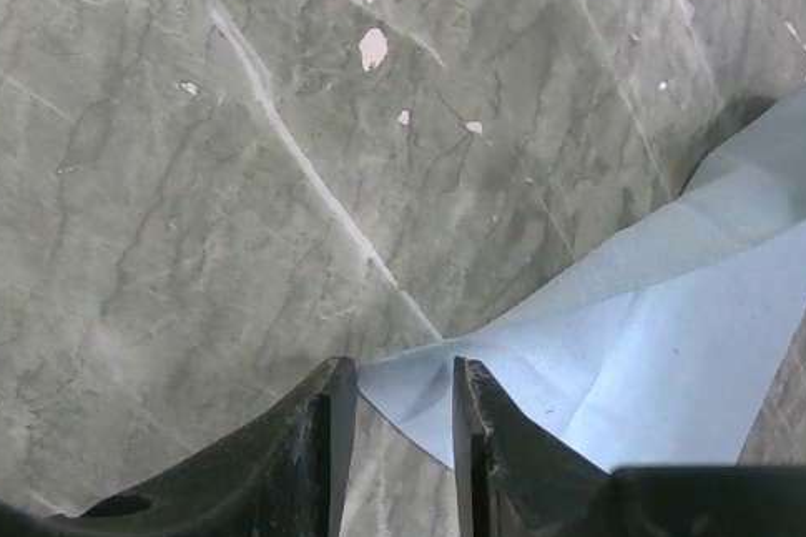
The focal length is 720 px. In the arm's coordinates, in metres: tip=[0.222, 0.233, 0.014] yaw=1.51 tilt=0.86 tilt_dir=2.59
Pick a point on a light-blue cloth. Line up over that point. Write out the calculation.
Light-blue cloth: at (637, 351)
Where the gripper would land: (380, 368)
Gap right in the image ~ 0.075 m
Gap up in the image ~ -0.004 m
Image right, in the arm's axes = (cos(yaw), sin(yaw)) = (cos(1.51), sin(1.51)) = (0.061, 0.998)
Image up, in the arm's axes = (-sin(yaw), cos(yaw)) = (-0.998, 0.061)
Move = gap right * image right + gap up * image up = 0.075 * (0.061, 0.998) + (-0.004) * (-0.998, 0.061) = (0.009, 0.075) m
Target = tip + move = (0.222, 0.233) + (0.009, 0.075) = (0.231, 0.308) m
Distance to move = sqrt(0.009**2 + 0.075**2) = 0.076 m
Lined up to begin with (within 0.02 m)? 0.076 >= 0.02, so no
